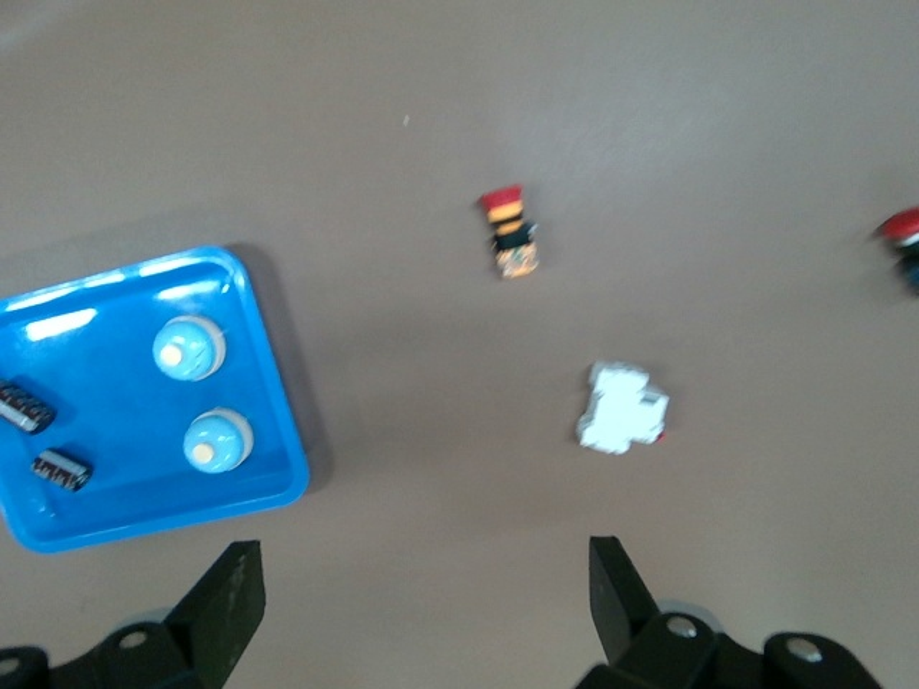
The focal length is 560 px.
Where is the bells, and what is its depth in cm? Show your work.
Pixel: (188, 348)
Edges: (189, 316), (189, 381)
Span in pixels = 381 - 316 = 65 px
Physical span ≈ 6.2 cm
Depth = focal length · physical span / span in pixels = 560 · 6.2 / 65 = 53.4 cm
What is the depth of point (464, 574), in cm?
59.5
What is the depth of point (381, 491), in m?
0.580
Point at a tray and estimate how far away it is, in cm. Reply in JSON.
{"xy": [115, 416], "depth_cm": 57.5}
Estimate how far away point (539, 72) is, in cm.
48.8
